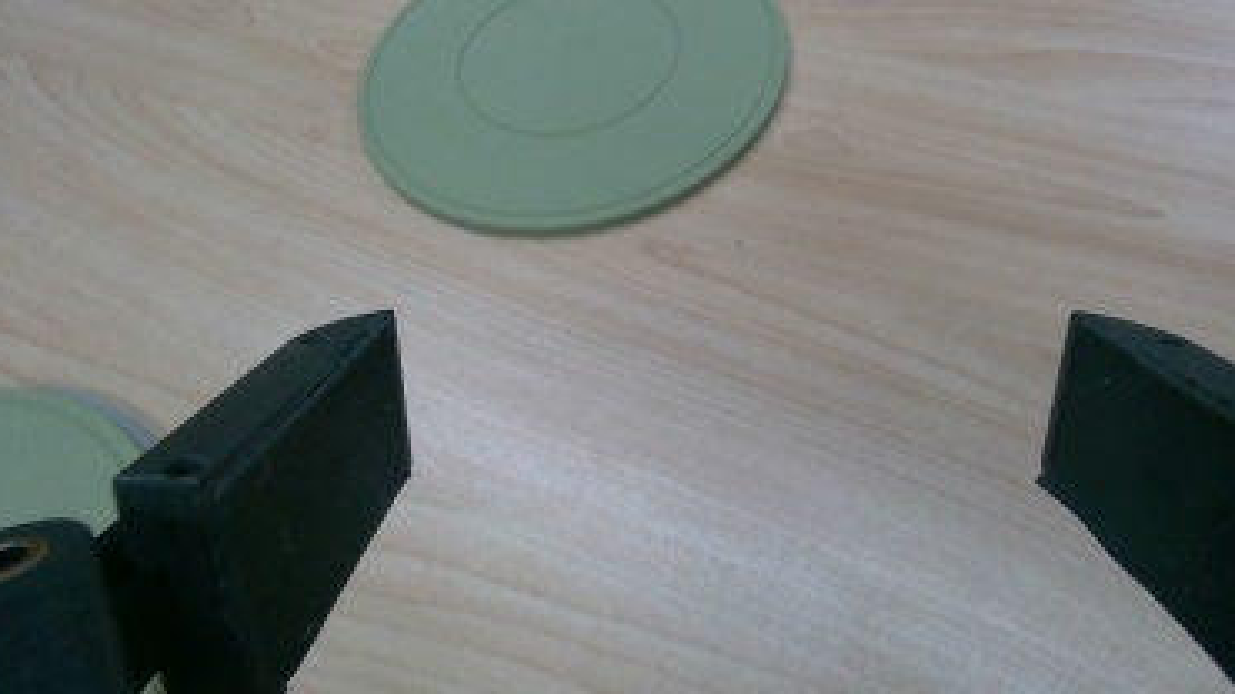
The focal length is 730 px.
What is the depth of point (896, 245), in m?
0.216
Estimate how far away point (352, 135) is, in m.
0.265
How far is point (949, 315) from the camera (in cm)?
20.3
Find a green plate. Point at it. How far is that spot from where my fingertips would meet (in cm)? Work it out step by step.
Where the fingertips would meet: at (720, 335), depth ≈ 11.2 cm
Green plate: at (579, 68), depth ≈ 27.0 cm
Forward = object depth - fingertip depth = 27.0 - 11.2 = 15.8 cm
Right of the fingertips ≈ -4.0 cm
Down from the fingertips ≈ -9.0 cm
Distance = √(forward² + right² + down²) = √(15.8² + (-4.0)² + (-9.0)²) = 18.6 cm
